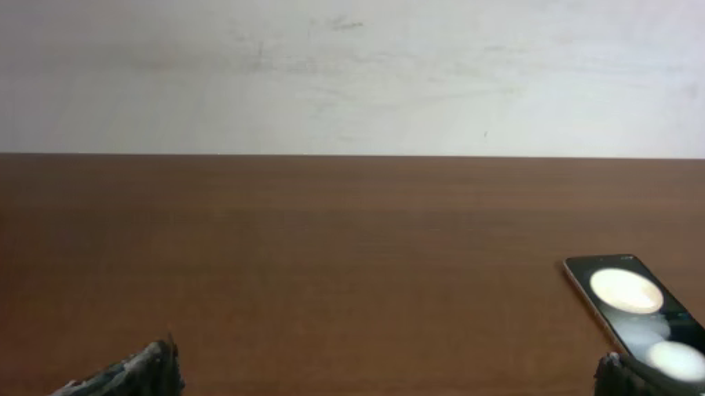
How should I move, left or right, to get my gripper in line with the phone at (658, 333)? right
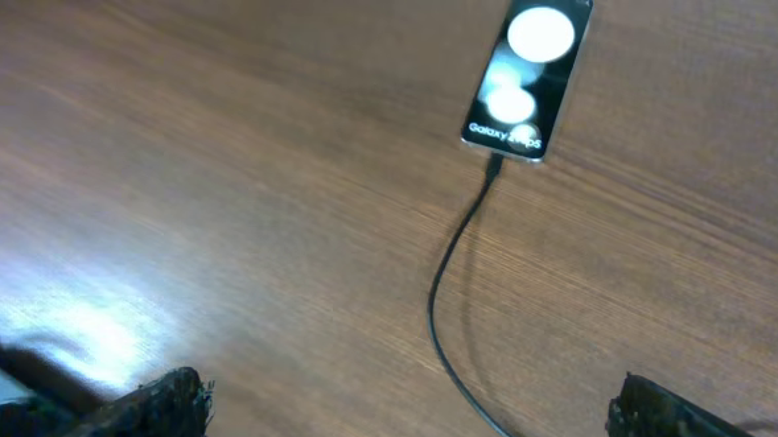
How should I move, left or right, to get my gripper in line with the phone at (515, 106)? right
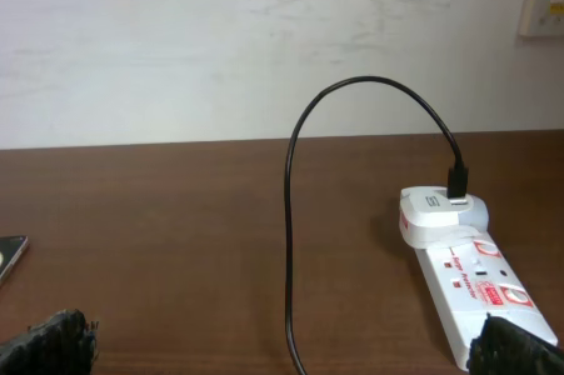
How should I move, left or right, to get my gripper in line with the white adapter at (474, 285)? right
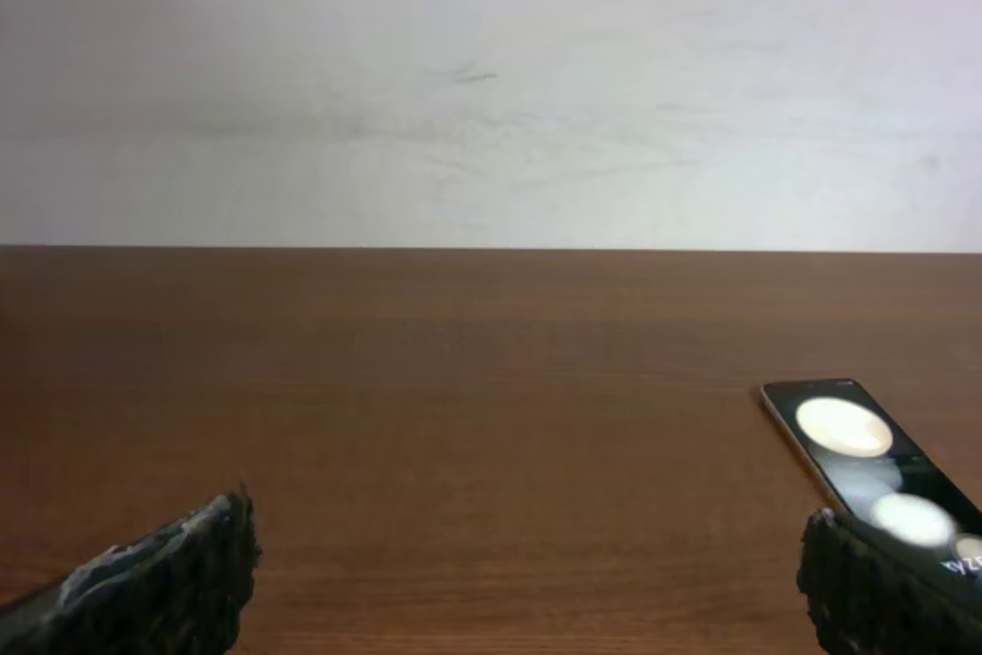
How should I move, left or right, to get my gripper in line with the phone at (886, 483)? right
